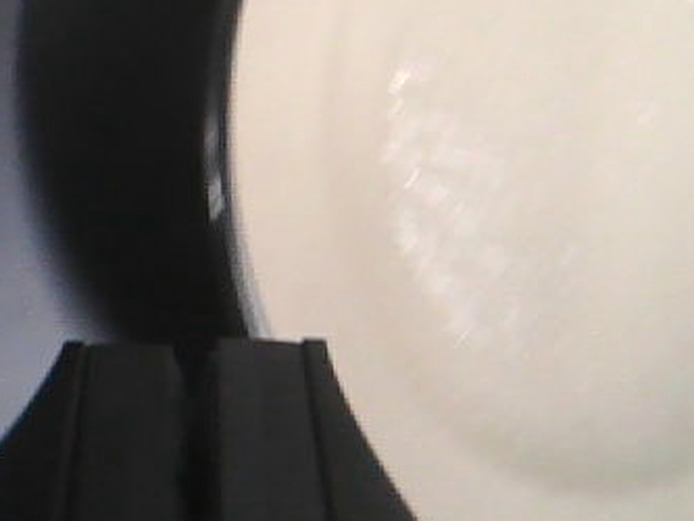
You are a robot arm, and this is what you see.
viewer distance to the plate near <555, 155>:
26.8 centimeters
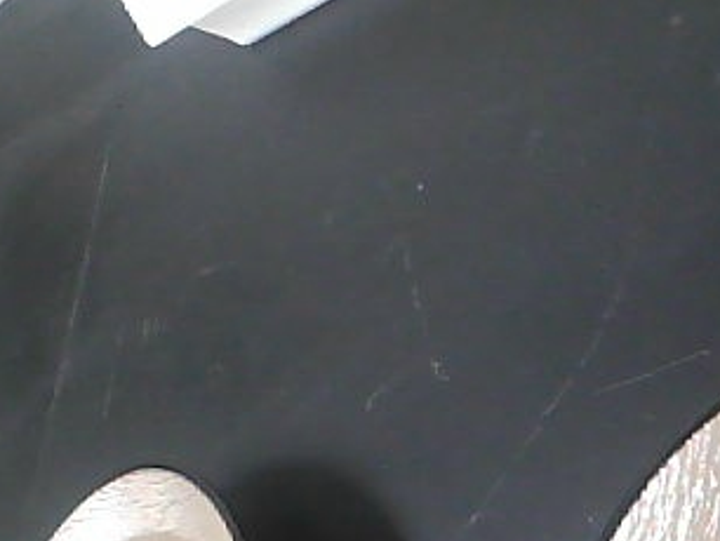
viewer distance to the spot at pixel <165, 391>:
62.1 centimeters
